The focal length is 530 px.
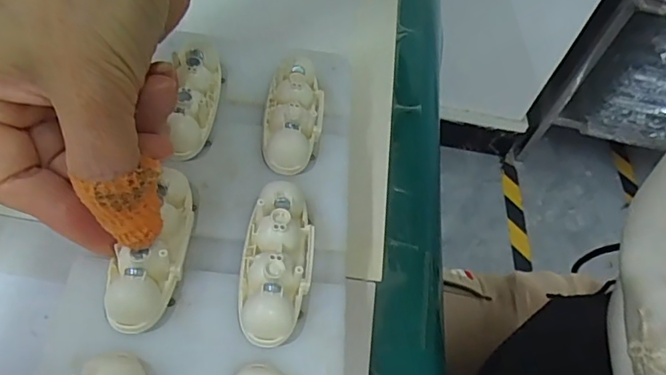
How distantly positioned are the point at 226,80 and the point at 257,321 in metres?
0.126

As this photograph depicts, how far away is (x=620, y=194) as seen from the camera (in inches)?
55.95

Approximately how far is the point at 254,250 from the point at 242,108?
0.078 metres

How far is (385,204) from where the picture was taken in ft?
0.811

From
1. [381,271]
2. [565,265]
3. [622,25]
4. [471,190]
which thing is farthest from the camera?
[471,190]

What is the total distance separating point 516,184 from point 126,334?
133.0cm

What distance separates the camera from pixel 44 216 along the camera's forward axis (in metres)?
0.173

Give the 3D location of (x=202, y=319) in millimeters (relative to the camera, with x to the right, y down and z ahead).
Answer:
(-46, 46, 185)

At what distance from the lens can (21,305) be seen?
196 mm

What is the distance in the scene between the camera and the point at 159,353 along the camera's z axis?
0.175 meters

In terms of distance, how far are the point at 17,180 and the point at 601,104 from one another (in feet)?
4.058

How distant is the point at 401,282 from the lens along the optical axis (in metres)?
0.226

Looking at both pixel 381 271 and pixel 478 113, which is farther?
pixel 478 113

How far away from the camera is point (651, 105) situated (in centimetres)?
116.8

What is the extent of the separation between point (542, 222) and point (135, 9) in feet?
4.367

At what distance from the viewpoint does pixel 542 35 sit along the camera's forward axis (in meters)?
1.083

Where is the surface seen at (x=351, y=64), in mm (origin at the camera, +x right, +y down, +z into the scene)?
(11, -70, 299)

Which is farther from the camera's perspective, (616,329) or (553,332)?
(553,332)

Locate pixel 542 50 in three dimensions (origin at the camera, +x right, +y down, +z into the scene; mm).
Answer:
(444, -291, 1127)

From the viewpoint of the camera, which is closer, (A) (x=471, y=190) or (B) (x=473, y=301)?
(B) (x=473, y=301)

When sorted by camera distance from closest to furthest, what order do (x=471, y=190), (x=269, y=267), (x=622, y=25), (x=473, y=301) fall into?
(x=269, y=267), (x=473, y=301), (x=622, y=25), (x=471, y=190)

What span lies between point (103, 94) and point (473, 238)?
1219mm

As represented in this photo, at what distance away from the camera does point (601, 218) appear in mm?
1336
